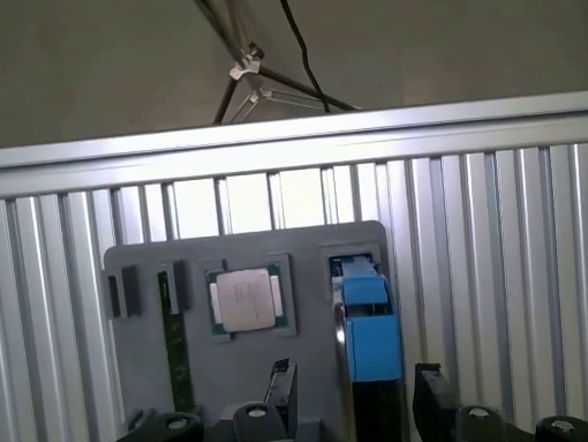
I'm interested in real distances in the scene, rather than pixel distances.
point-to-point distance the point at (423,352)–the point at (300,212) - 13.8 centimetres
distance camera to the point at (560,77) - 114.1 centimetres
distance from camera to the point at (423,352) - 32.9 centimetres
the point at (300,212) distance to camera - 33.8 centimetres
